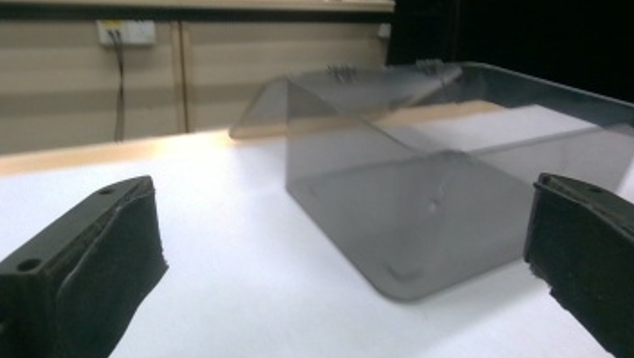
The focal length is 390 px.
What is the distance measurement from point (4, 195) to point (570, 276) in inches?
14.37

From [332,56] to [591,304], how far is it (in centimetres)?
173.1

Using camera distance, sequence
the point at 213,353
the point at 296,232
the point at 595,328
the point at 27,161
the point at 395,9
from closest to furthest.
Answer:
the point at 595,328 < the point at 213,353 < the point at 296,232 < the point at 27,161 < the point at 395,9

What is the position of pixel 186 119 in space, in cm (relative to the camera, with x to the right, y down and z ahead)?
(-51.2, -23.3, 150.4)

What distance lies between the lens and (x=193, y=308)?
21.9cm

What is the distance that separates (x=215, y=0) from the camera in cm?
131.3

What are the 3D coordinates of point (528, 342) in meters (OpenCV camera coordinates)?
(0.116, 0.090, 0.220)

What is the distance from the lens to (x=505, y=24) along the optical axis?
1325 mm

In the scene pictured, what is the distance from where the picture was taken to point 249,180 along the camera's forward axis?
349 millimetres

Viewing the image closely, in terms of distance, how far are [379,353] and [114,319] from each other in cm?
16.3

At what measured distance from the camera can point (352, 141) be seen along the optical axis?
0.233m

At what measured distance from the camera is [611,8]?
107.1 centimetres

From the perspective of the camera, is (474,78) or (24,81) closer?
(474,78)

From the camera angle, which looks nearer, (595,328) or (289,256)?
(595,328)

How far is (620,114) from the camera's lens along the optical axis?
302 millimetres

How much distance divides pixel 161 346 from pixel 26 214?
0.545 ft

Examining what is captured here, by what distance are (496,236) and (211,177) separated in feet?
0.759

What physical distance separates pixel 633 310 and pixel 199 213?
0.271 metres

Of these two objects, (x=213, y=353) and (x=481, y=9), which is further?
(x=481, y=9)

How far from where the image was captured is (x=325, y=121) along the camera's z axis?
0.257 m

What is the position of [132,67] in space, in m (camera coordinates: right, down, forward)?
(-0.627, -0.379, 1.288)

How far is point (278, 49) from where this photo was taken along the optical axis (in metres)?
1.563

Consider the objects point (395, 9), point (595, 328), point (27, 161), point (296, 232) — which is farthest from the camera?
point (395, 9)
